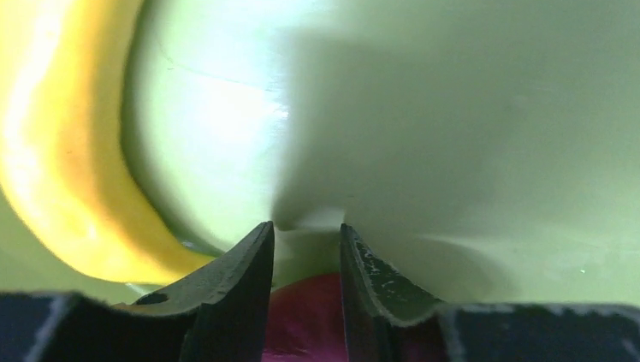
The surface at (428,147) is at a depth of 12.5 centimetres.
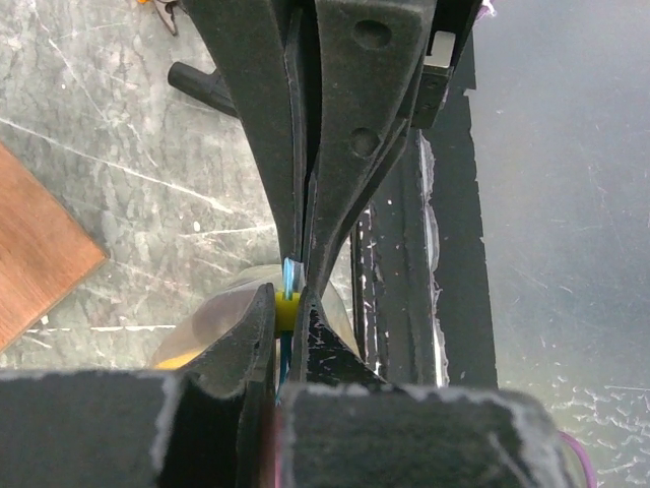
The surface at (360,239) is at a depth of 39.3 centimetres.
